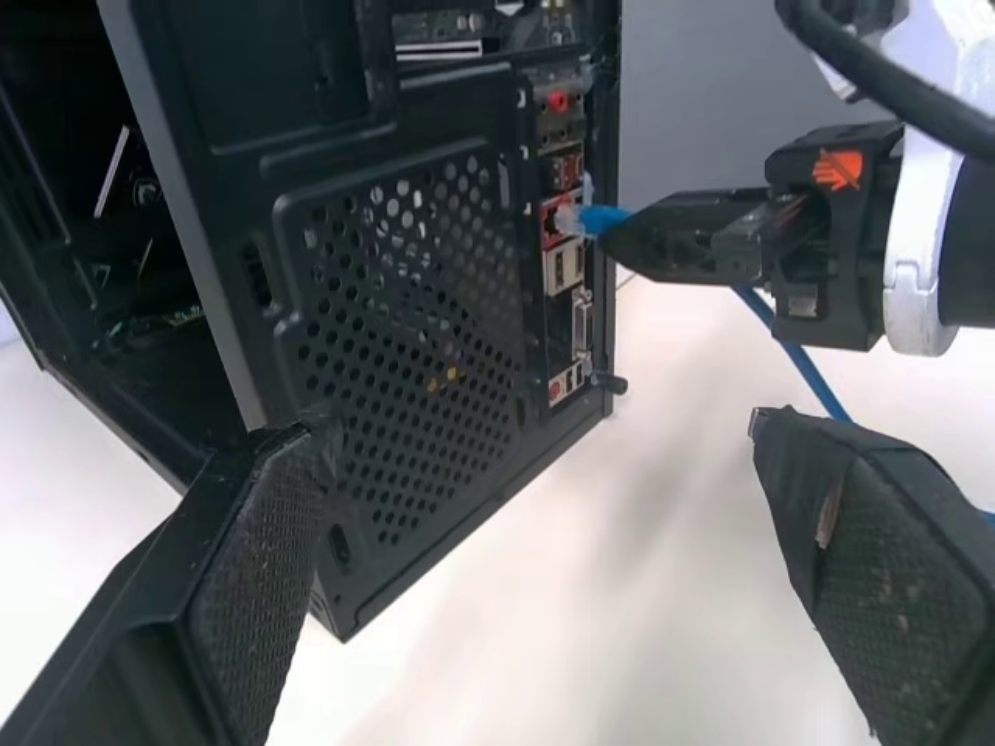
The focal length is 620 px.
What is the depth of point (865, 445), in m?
0.075
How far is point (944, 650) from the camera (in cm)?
5.9
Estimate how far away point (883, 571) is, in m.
0.067
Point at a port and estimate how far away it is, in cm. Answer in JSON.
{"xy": [565, 263], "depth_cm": 27.0}
